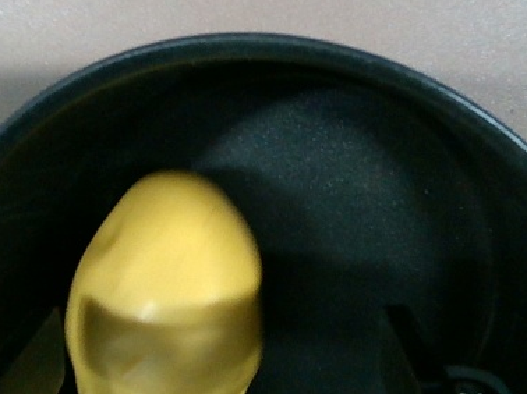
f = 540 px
gripper to the black pot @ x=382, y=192: go left or go right?
=> Right.
Distance from the jaw tips to the black pot along the approach axis?
=> 3.0cm.
Measure how far the black pot sits above or below the gripper's centerline in the wrist view.
=> 3.0cm up.
Could you estimate how far the yellow potato is from the fingertips of the gripper?
=> 2.4cm.
